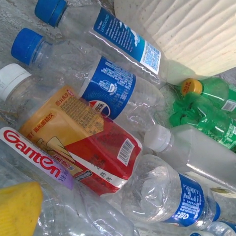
Estimate depth: the bin @ (214, 32). I need it in cm. Format: JSON
=> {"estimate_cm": 20.8}
the depth at the red-labelled bottle @ (81, 140)? I need it in cm. Format: JSON
=> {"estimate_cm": 15.5}
How far are the blue-capped bottle @ (106, 88) and the red-labelled bottle @ (81, 140) from each other? I need it in cm. Format: JSON
=> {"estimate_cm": 5.8}
